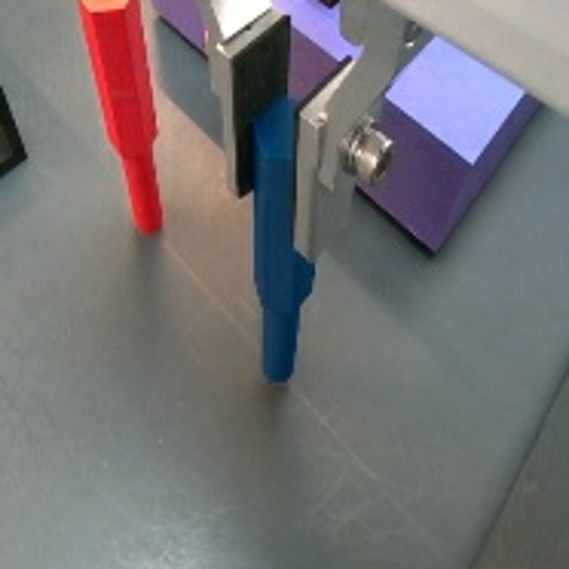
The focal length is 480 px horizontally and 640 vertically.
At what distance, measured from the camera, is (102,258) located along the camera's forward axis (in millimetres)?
243

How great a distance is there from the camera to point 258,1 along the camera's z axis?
5.28 inches

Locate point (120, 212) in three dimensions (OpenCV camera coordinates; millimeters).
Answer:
(-89, -29, 256)

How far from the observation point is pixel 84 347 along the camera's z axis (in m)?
0.22

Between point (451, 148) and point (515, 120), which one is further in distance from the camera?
point (515, 120)

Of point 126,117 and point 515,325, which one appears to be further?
point 515,325

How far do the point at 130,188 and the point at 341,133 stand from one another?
146 millimetres

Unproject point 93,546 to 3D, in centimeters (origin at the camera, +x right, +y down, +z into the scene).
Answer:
(-7.6, 7.8, 18.4)

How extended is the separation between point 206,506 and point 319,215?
4.37 inches

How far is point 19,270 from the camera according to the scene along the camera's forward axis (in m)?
0.24

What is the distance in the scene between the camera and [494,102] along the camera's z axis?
23.3cm

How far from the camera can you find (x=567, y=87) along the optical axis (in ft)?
0.21

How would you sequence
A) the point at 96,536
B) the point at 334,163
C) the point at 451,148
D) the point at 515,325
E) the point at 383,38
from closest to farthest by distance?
the point at 383,38 → the point at 334,163 → the point at 96,536 → the point at 451,148 → the point at 515,325

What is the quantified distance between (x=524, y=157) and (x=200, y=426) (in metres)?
0.23

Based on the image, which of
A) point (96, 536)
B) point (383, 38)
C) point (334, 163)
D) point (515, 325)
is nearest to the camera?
point (383, 38)

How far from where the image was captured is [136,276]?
240 mm

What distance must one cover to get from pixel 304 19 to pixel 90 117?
0.447ft

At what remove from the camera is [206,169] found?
27.5 cm

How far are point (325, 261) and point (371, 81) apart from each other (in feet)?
0.49

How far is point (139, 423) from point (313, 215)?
0.392ft

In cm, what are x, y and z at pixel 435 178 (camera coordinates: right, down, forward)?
(7.2, -3.8, 23.1)

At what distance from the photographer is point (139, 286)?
0.24m
